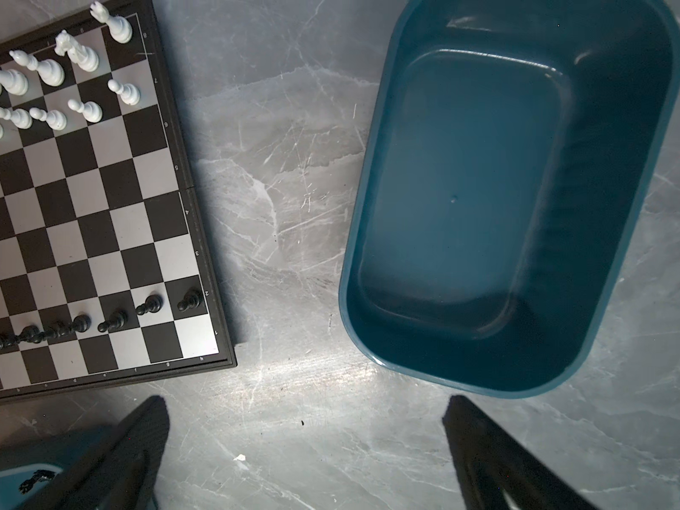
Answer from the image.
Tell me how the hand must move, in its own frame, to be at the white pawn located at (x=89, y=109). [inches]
7.2 to the left, then 3.0 up, then 8.4 forward
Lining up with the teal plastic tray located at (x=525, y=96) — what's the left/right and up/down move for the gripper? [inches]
7.0 to the right, then 3.3 up
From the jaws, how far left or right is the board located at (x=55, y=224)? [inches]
9.3 to the left
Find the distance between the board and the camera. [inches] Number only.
10.8
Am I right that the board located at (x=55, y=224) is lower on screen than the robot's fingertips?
no
